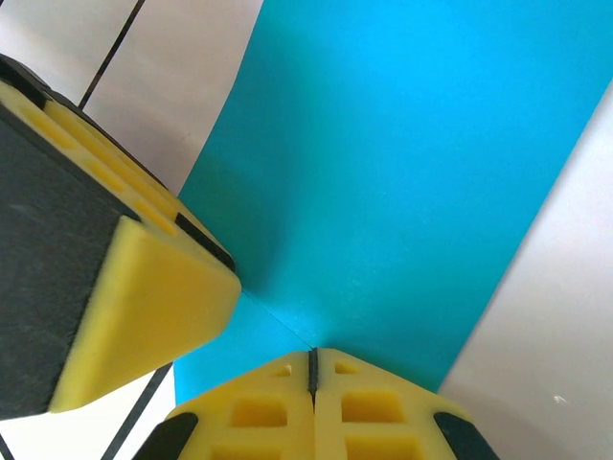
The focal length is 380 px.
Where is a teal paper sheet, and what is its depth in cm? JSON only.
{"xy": [393, 139], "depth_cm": 9.9}
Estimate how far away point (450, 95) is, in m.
0.095
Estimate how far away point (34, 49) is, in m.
0.173
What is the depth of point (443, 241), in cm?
9.0
